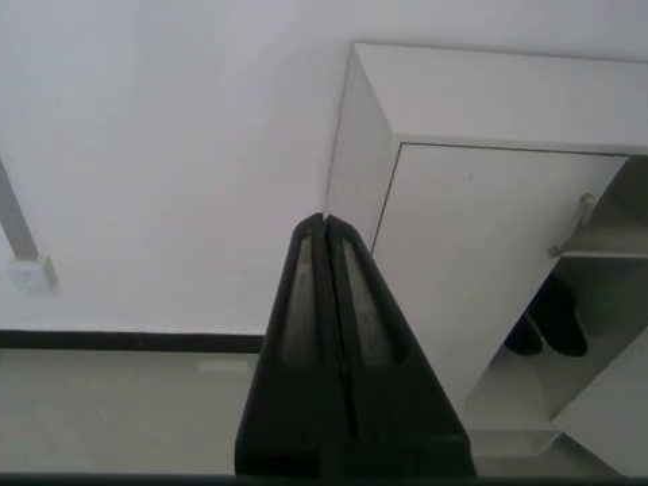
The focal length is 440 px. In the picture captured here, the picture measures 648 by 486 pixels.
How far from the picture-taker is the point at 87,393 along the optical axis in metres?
1.057

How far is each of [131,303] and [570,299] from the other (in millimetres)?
1000

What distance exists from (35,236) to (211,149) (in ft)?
1.439

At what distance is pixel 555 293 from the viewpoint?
3.249 feet

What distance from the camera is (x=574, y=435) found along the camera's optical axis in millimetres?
1032

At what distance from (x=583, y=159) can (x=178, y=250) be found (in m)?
0.757

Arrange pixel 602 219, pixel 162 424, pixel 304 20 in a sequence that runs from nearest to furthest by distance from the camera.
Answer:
pixel 304 20
pixel 602 219
pixel 162 424

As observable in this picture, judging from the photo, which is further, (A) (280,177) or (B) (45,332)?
(B) (45,332)

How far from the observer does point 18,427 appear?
0.980 meters

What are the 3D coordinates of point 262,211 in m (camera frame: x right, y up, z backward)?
(-0.132, 0.066, -0.909)

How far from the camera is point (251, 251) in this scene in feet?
3.215

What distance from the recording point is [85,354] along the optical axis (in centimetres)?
112.0

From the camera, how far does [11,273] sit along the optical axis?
0.897 metres

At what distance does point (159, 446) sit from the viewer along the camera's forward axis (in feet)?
3.310

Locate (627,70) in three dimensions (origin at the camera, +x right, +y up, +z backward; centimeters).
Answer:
(48.2, 27.6, -74.7)

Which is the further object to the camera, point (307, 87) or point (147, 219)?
point (147, 219)

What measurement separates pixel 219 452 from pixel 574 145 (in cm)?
95.3
